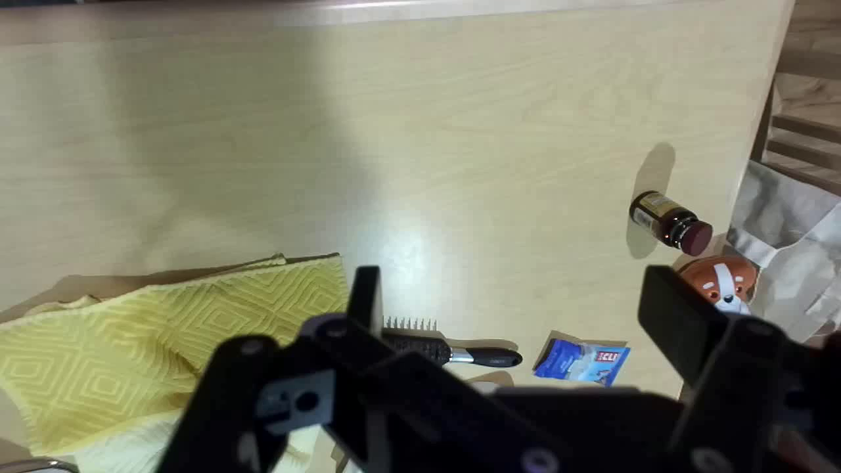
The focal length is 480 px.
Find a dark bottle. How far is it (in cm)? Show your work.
Position in the image: (661, 215)
Edges: (633, 201), (707, 245)
Size in pixels = √((707 - 633)² + (245 - 201)²) = 86 px
Physical size ≈ 9.7 cm
Distance = focal length · physical size / size in pixels = 480 · 9.7 / 86 = 54.1 cm
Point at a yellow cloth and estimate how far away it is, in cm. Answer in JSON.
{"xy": [103, 360], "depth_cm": 52.4}
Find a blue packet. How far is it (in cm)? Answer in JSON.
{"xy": [582, 362], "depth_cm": 69.2}
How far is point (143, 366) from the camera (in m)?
0.534
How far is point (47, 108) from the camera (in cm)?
41.4
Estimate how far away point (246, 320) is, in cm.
54.9
